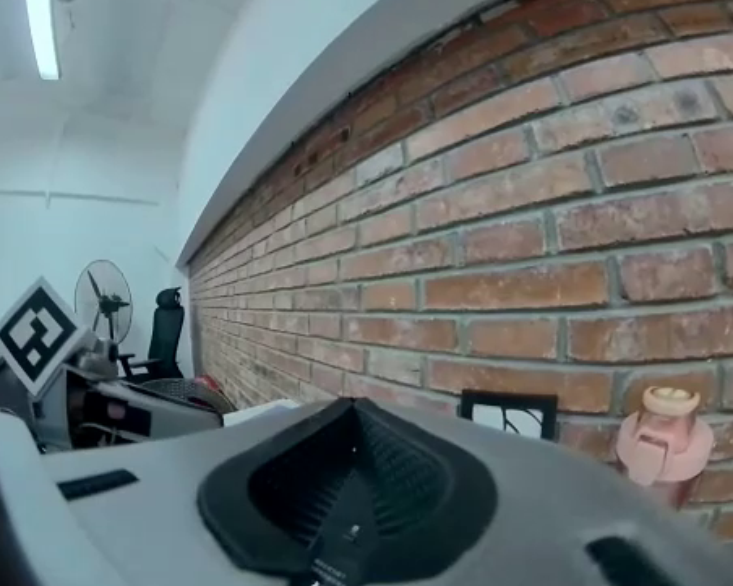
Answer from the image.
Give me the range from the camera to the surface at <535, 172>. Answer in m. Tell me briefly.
The surface at <535, 172> is at a depth of 0.236 m.
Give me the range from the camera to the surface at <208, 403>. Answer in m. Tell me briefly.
The surface at <208, 403> is at a depth of 0.928 m.
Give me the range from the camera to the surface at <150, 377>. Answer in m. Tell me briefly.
The surface at <150, 377> is at a depth of 1.396 m.
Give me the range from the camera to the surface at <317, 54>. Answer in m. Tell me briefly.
The surface at <317, 54> is at a depth of 0.298 m.
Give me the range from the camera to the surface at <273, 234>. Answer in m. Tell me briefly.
The surface at <273, 234> is at a depth of 0.698 m.
